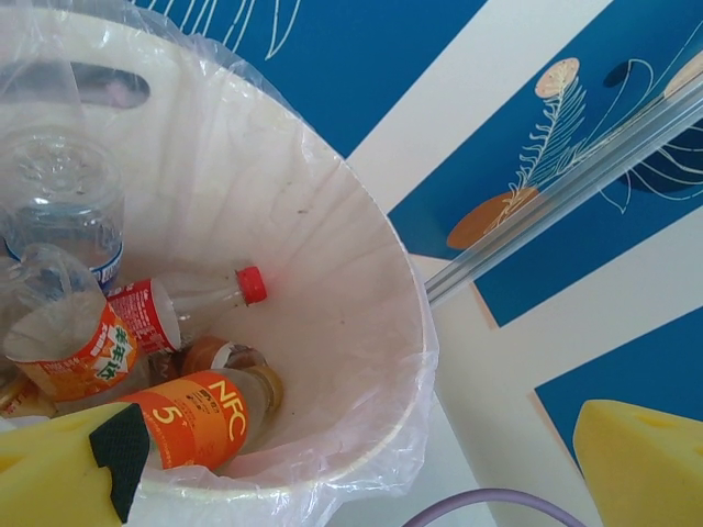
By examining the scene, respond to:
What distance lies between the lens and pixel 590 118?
0.548 m

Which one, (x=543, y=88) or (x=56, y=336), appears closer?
(x=56, y=336)

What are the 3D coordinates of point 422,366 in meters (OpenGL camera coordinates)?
(0.038, -0.055, -0.231)

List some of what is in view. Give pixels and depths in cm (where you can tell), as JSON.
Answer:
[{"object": "orange-labelled bottle marked NFC", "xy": [199, 416], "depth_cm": 22.5}, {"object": "clear liner bag", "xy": [406, 362]}, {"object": "blue band", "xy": [108, 270]}, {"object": "red-capped bottle", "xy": [202, 298], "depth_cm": 35.0}]

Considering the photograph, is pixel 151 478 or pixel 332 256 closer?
pixel 151 478

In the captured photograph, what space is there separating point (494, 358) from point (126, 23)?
2.282 feet

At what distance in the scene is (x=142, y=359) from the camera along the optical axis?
31.1 centimetres

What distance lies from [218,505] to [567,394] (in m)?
0.659

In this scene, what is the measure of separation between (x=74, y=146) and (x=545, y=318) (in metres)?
0.666

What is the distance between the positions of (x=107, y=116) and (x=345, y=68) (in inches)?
7.32

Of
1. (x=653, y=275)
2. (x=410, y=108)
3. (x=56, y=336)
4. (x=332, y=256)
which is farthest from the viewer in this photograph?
(x=653, y=275)

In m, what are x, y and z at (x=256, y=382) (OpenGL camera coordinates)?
(-0.067, -0.084, -0.302)

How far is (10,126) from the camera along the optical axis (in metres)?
0.221

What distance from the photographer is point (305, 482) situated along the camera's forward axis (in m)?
0.148

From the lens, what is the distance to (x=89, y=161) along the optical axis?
281mm

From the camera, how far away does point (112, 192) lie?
30.7 centimetres

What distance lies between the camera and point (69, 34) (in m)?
0.217

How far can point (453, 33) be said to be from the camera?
36.5cm
